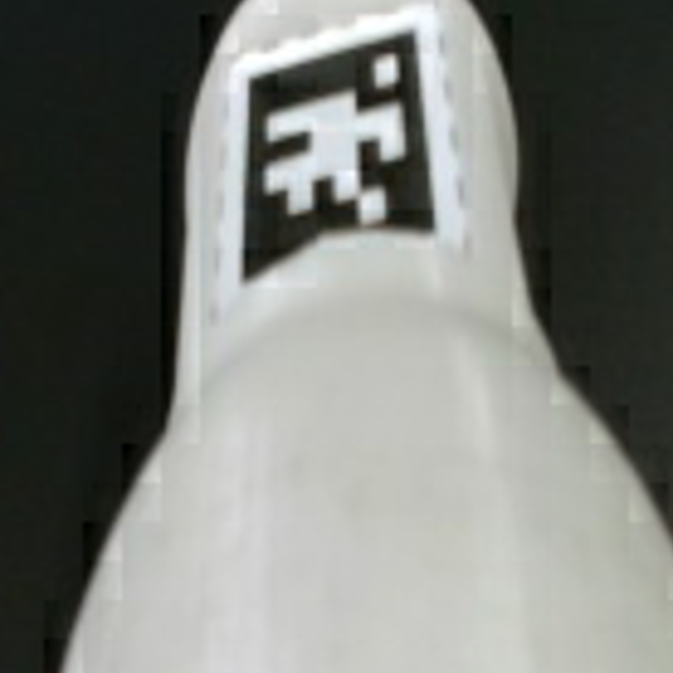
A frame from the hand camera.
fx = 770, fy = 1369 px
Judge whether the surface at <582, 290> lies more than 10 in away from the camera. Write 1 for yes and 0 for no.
0
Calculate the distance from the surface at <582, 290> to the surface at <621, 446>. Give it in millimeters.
Approximately 18 mm.
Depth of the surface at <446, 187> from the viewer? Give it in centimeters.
Approximately 7.0 cm.
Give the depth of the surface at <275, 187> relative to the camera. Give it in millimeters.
Approximately 80 mm.
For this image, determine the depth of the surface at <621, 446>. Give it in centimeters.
Approximately 12.1 cm.
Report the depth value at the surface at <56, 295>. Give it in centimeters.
Approximately 12.7 cm.
